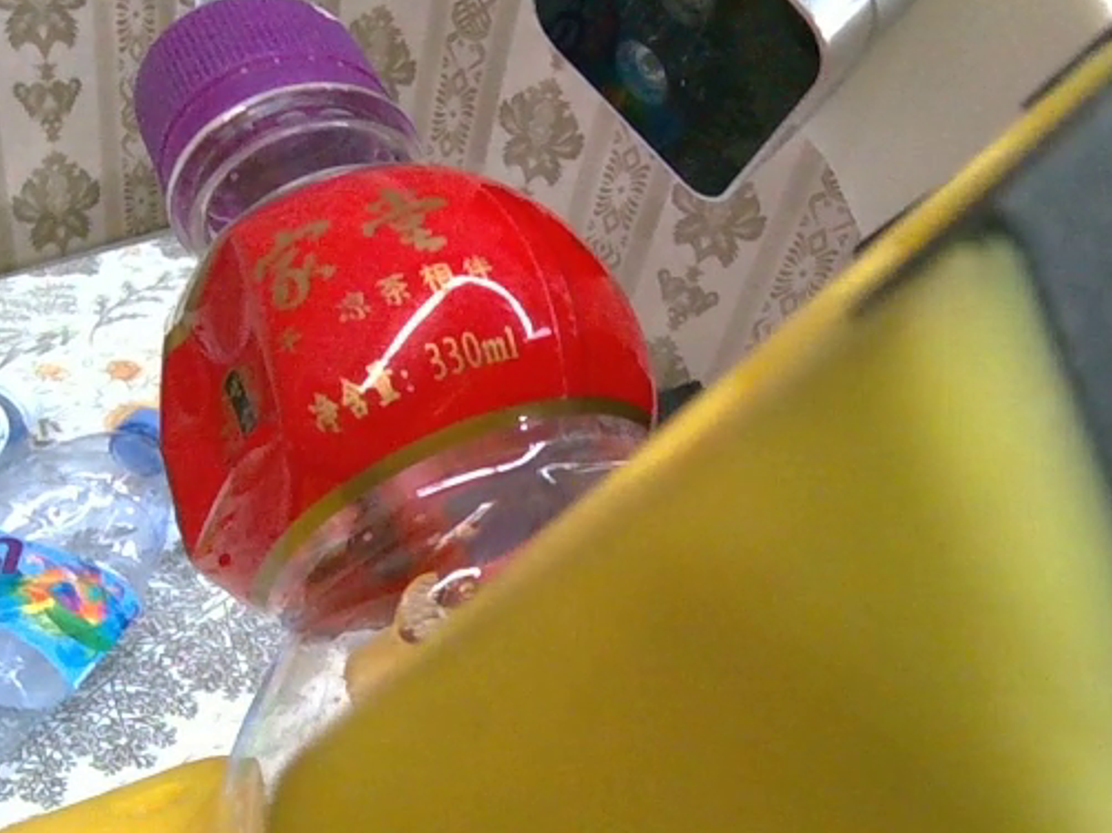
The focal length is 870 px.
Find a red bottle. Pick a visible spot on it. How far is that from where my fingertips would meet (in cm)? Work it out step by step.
Where the fingertips would meet: at (617, 802), depth ≈ 9.4 cm
Red bottle: at (406, 375), depth ≈ 7.9 cm
Forward = object depth − fingertip depth = 7.9 − 9.4 = -1.5 cm
Right of the fingertips ≈ -2.0 cm
Down from the fingertips ≈ -4.5 cm
Straight-line distance = √(forward² + right² + down²) = √((-1.5)² + (-2.0)² + (-4.5)²) = 5.1 cm
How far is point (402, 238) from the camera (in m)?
0.083
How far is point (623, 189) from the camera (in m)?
0.602
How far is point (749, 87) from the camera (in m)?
0.111
